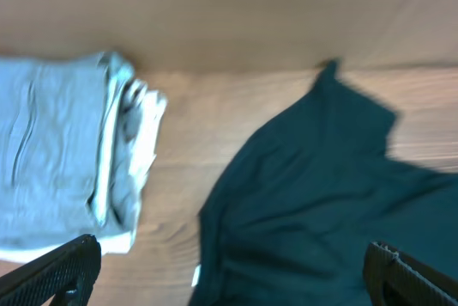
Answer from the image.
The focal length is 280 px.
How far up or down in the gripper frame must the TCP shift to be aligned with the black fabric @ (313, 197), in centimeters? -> Down 16.5 centimeters.
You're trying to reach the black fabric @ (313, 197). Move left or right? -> Right.
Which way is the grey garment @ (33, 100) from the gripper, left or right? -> Left.
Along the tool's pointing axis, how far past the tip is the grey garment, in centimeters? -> 25.4 centimeters.
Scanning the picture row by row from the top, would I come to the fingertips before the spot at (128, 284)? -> Yes.
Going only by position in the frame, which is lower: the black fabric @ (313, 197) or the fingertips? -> The fingertips.
